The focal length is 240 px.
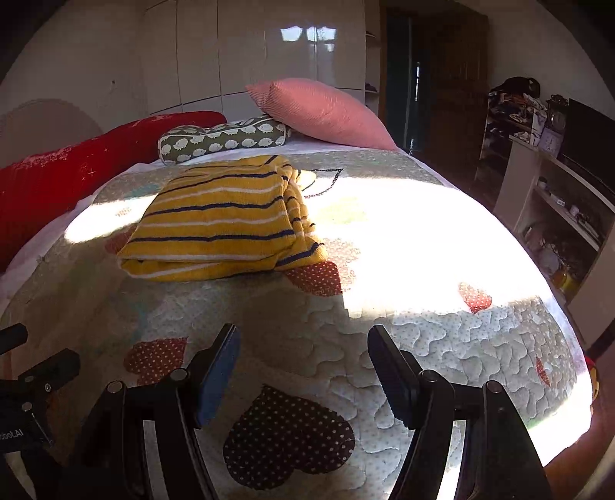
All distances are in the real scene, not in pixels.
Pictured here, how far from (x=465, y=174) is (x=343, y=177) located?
2.20 meters

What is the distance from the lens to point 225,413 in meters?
0.12

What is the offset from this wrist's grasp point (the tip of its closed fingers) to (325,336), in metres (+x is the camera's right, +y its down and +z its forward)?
(0.017, 0.020, 0.047)

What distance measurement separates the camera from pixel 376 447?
0.10 m

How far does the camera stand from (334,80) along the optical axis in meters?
1.59

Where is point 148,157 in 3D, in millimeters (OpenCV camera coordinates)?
(-554, -380, 649)

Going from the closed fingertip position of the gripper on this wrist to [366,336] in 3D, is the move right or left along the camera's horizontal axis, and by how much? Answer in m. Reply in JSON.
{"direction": "right", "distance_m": 0.049}

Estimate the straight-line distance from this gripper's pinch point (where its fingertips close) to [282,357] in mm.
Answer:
49

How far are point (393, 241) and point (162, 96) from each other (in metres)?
2.45

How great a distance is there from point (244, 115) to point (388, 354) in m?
2.25

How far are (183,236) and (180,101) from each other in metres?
2.25

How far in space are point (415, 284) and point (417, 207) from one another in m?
0.17

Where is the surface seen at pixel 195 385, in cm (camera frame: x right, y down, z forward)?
(-3.8, 4.3, 6.9)

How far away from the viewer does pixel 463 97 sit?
1.57m

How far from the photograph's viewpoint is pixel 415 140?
259.7 cm

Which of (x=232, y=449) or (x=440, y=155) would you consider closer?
(x=232, y=449)

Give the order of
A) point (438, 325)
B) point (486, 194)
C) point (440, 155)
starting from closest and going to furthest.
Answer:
point (438, 325), point (486, 194), point (440, 155)

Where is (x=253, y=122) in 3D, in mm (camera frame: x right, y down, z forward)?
(-147, -422, 609)

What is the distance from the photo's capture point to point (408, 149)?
271.4cm

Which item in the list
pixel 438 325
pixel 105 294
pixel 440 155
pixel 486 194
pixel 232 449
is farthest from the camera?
pixel 440 155

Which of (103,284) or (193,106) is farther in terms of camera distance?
(193,106)

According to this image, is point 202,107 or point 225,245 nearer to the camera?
point 225,245

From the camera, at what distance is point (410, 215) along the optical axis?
1.001 ft

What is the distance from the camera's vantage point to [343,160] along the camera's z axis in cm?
49.7

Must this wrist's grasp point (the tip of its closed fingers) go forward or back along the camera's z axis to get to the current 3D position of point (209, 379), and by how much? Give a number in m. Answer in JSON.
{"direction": "back", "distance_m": 0.055}

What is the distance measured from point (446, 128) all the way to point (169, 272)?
296.4 cm

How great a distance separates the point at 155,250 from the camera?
0.20 metres
